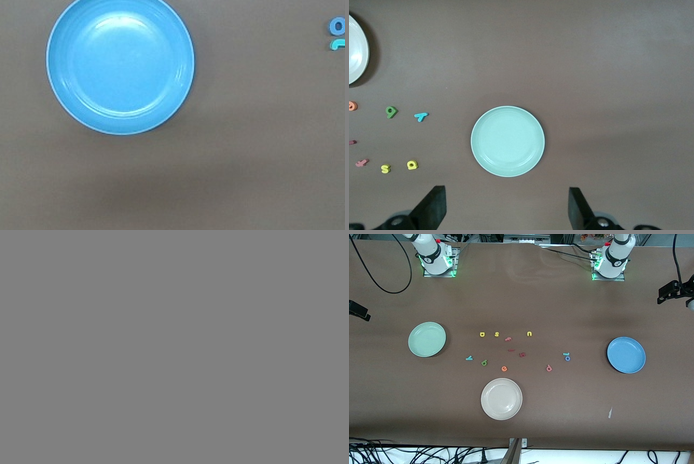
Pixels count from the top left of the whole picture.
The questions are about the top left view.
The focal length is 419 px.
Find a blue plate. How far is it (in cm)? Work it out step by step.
Position in the image: (121, 62)
Endpoints: (46, 61), (194, 61)
Span in the image = 194 - 46 = 148 px
Physical span ≈ 19.8 cm
Depth = focal length · physical span / span in the image = 419 · 19.8 / 148 = 56.1 cm
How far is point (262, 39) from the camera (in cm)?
57.9
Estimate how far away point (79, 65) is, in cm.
57.5
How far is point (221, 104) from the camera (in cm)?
59.7
